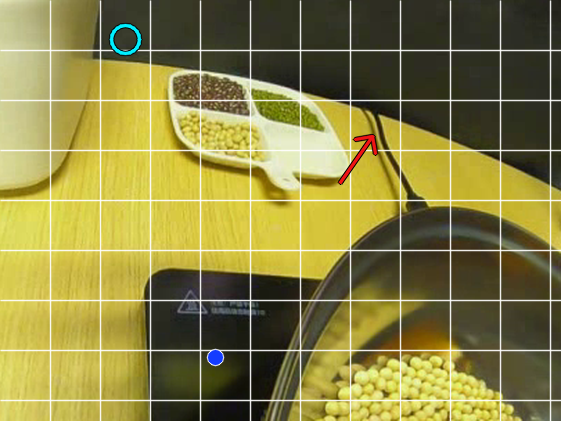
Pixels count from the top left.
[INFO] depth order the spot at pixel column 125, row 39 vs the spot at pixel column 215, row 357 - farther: the spot at pixel column 125, row 39
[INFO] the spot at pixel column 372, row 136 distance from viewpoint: 50.3 centimetres
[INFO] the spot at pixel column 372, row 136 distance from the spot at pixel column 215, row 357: 39.3 centimetres
